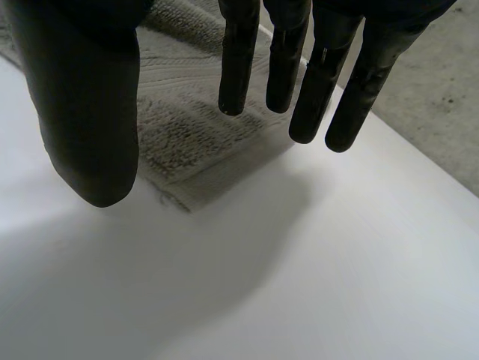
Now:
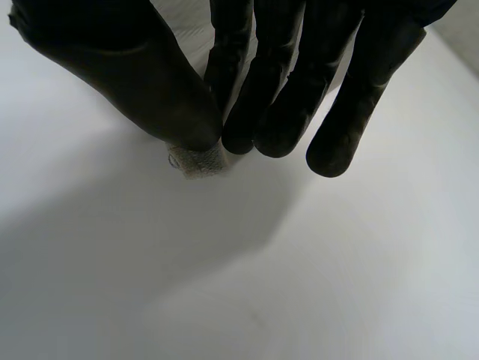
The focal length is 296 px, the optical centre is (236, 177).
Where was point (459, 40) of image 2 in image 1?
[478, 180]
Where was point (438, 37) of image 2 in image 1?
[448, 175]
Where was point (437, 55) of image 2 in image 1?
[465, 207]
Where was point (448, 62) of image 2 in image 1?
out of view
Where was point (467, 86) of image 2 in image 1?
out of view
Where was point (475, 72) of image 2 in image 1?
out of view
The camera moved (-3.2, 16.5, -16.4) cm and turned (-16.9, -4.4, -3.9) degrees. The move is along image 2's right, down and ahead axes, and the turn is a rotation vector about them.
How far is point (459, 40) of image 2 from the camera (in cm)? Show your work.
In image 1: (478, 180)
Lens distortion: small
With the camera's turn undone = (478, 180) rotated by (16.9, 4.4, 3.9) degrees = (530, 107)
Disparity in x = 530 − 459 = 71 px
Pixels from centre = 530 − 236 = 294 px
Depth = (focal length × move right − pixels from centre × move ahead) ÷ disparity = (296 × (-3.2) − 294 × (-16.4)) ÷ 71 = (-947.2 − (-4821.6)) ÷ 71 = 3874.4 ÷ 71 = 54.6 cm
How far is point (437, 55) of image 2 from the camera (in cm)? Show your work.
In image 1: (465, 207)
Lens distortion: small
With the camera's turn undone = (465, 207) rotated by (16.9, 4.4, 3.9) degrees = (506, 136)
Disparity in y = 136 − 55 = 81 px
Pixels from centre = 136 − 177 = -41 px
Depth = (focal length × move down − pixels from centre × move ahead) ÷ disparity = (296 × 16.5 − (-41) × (-16.4)) ÷ 81 = (4884 − 672.4) ÷ 81 = 4211.6 ÷ 81 = 52.0 cm
